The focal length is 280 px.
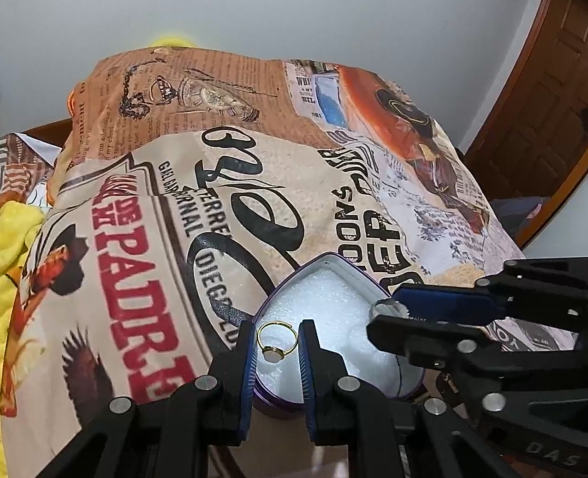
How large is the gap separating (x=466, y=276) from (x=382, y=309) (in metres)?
0.141

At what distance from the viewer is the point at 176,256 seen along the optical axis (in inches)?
6.85

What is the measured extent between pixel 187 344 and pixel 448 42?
73.43 inches

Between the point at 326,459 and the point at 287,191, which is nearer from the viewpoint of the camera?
the point at 326,459

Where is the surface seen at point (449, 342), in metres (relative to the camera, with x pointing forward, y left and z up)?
(0.093, -0.061, -0.039)

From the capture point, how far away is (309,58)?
45.18 inches

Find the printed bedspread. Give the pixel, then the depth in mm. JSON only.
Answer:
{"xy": [131, 283], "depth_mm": 144}

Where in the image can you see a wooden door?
(555,76)

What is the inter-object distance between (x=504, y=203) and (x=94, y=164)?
6.186 feet

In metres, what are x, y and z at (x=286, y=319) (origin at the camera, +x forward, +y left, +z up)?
(0.150, 0.004, -0.044)

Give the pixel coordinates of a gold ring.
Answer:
(276, 343)

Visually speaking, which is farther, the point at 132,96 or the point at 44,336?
the point at 132,96

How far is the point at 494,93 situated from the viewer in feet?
4.831

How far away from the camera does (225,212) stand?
196 millimetres

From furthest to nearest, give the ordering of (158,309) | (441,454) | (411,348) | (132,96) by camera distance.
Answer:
1. (132,96)
2. (158,309)
3. (411,348)
4. (441,454)

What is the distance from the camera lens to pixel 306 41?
3.513 ft

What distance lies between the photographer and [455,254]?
0.772 feet

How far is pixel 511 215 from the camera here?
1.290 meters

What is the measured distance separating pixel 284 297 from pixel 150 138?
10.06 inches

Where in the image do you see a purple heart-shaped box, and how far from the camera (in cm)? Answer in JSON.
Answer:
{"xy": [327, 260], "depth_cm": 17.7}

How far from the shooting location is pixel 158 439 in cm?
5.7
